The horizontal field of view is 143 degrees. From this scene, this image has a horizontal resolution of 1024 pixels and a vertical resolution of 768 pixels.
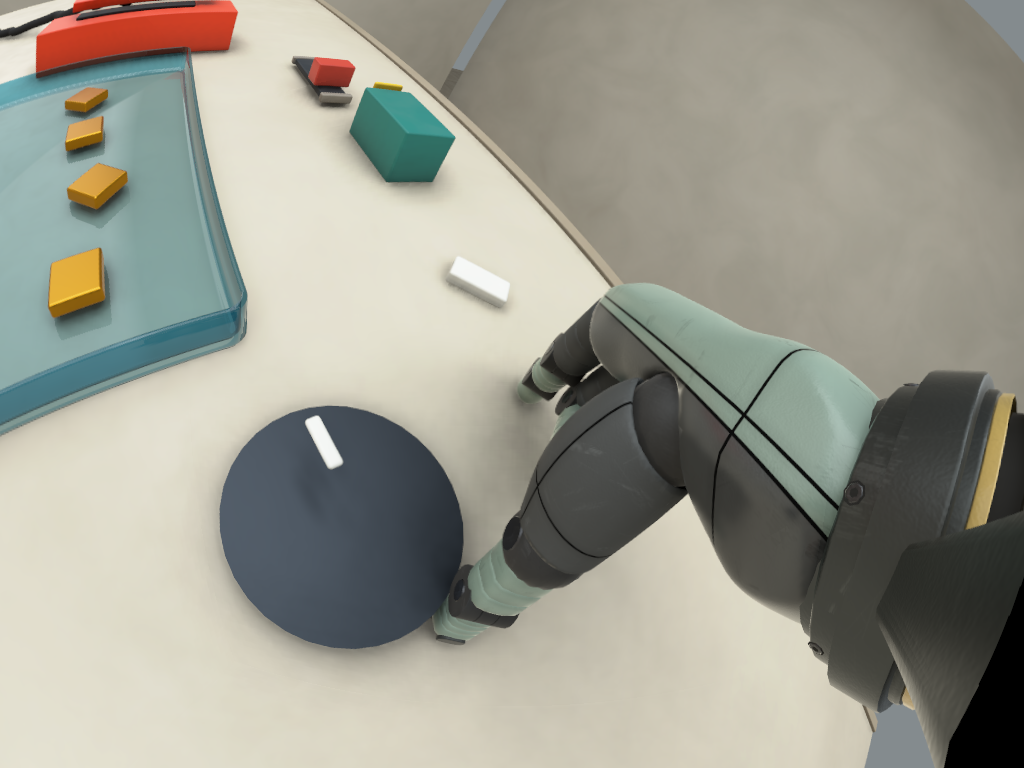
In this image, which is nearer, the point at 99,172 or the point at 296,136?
the point at 99,172

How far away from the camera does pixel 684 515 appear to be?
27.1cm

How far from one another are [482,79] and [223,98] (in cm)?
255.5

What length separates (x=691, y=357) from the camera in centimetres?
8.6

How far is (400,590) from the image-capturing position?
0.139 metres

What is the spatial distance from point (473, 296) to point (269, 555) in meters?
0.207

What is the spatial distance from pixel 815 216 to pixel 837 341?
547 millimetres

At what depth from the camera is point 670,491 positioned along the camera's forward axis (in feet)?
0.292

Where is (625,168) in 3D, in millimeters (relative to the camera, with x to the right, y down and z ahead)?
(570, -1083, 1815)

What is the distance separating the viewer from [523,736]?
139 mm

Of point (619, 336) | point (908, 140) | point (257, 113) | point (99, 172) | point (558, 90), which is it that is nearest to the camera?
point (619, 336)

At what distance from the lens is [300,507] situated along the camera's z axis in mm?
136

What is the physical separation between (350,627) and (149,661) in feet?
0.283

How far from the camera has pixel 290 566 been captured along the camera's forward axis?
0.402 feet

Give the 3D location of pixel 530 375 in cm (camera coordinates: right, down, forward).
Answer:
(1.0, -0.5, 22.2)

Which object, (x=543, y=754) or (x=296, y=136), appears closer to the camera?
(x=543, y=754)

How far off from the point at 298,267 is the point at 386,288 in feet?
0.185

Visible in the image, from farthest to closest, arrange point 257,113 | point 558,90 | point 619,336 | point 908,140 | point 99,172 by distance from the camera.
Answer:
1. point 558,90
2. point 908,140
3. point 257,113
4. point 99,172
5. point 619,336

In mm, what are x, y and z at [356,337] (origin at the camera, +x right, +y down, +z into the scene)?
(-84, -25, 211)

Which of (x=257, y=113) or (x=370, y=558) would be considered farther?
(x=257, y=113)

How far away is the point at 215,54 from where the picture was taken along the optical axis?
0.942 ft

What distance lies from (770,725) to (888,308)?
1786mm

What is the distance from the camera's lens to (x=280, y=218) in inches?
8.79
